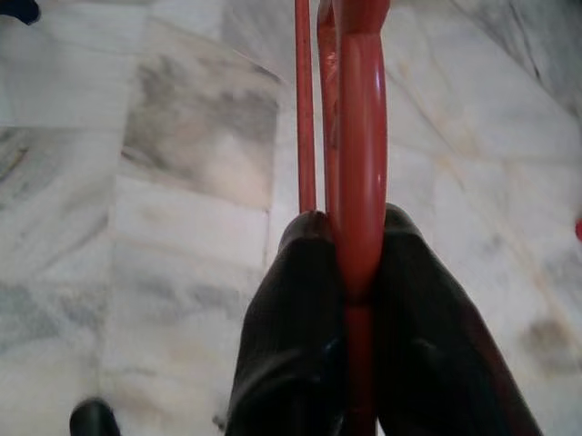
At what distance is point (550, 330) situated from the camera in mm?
700

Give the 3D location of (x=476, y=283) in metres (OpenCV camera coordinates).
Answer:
(0.357, 0.137, 0.720)

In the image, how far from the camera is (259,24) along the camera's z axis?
0.82 metres

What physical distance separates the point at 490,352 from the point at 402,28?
0.92m

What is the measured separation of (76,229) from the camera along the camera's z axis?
0.71 m

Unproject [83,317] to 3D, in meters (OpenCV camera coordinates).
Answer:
(-0.379, 0.188, 0.670)

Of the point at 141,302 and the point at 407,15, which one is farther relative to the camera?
the point at 407,15

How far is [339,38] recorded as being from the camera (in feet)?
0.22

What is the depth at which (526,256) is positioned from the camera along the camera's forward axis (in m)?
0.74

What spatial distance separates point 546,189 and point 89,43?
104.4 centimetres

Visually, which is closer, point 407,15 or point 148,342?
point 148,342

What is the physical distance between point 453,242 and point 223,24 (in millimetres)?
680

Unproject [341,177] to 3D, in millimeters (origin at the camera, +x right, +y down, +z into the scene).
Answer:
(9, -7, 67)

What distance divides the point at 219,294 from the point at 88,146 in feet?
1.34

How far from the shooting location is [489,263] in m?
0.73

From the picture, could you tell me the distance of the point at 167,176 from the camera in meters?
0.73

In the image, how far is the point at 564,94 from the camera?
0.81m

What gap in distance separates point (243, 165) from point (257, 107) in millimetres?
132

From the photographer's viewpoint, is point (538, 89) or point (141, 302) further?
point (538, 89)

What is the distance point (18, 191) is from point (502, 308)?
96.9 cm

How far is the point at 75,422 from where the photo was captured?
623mm
